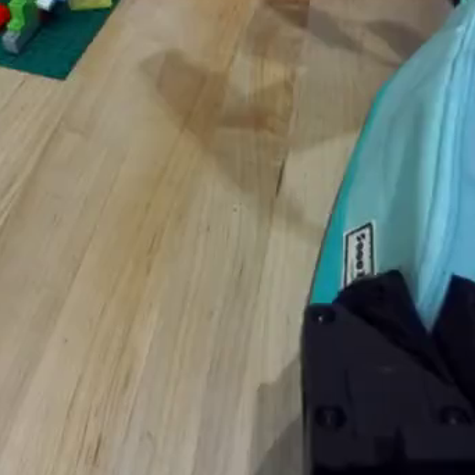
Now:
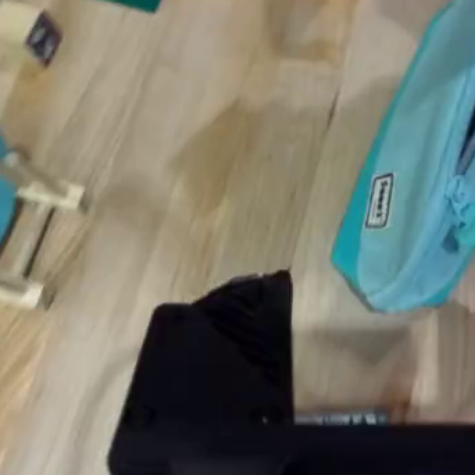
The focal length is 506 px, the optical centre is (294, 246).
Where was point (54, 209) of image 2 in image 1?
out of view
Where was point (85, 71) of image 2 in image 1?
out of view
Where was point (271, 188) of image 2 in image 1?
[212, 263]
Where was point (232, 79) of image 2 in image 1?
[158, 146]
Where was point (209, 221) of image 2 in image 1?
[128, 308]
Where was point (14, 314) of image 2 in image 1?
out of view
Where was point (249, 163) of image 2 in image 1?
[182, 235]
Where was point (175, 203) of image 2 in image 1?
[80, 287]
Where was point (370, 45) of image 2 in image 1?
[314, 115]
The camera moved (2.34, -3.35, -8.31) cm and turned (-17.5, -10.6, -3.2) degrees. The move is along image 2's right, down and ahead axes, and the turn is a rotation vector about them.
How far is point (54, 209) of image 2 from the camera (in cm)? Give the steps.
Same point in image 1: out of view, so can't triangulate
Depth ≈ 34.0 cm
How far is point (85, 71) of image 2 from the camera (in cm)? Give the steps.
Same point in image 1: out of view, so can't triangulate
Depth ≈ 36.8 cm
